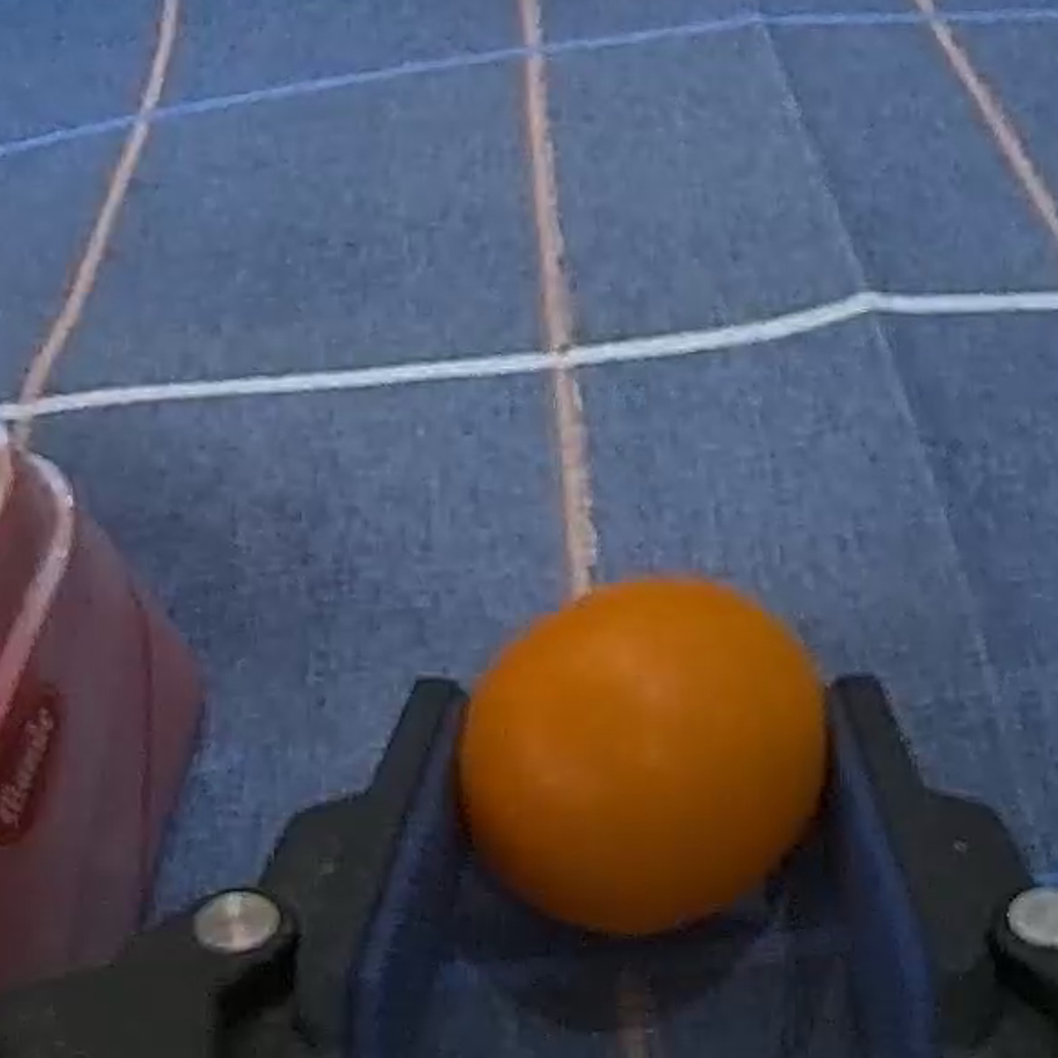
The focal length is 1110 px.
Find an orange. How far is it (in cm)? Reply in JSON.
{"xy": [650, 732], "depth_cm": 9.9}
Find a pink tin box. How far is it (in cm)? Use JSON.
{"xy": [24, 773], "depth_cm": 9.6}
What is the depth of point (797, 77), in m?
0.216
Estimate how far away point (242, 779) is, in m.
0.128
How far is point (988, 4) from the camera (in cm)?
23.5
